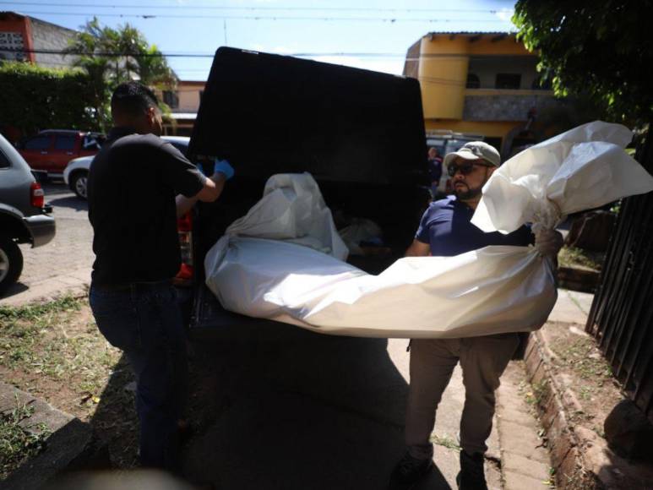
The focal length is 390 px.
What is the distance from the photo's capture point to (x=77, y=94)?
16156 millimetres

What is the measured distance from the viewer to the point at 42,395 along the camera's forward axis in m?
2.77

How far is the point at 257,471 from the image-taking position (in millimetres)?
2256

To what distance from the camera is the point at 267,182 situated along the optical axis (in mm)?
2967

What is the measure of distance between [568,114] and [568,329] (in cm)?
1718

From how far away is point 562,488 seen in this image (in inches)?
88.4

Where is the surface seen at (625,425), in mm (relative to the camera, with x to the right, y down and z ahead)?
(1734, 1046, 2275)

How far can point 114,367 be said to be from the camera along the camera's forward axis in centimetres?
318

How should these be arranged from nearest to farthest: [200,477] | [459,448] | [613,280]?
[200,477], [459,448], [613,280]

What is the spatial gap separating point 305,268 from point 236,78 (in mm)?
1768

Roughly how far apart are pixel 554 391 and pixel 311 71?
125 inches

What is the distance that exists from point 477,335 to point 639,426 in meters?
1.31

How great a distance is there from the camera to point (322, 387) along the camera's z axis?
3.13m

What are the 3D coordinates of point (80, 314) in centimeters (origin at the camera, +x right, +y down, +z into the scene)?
(-245, 70, 391)

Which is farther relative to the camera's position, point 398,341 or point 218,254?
point 398,341

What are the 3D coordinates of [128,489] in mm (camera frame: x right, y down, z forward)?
(-1007, 1245, 1998)

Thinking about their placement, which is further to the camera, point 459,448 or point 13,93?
point 13,93

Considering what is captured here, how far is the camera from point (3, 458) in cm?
187

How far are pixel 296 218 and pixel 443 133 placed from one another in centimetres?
1378

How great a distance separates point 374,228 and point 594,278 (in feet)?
11.3

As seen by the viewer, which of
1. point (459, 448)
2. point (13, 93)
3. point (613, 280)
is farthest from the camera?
point (13, 93)

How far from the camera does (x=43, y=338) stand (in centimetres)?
341

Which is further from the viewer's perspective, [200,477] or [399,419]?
[399,419]
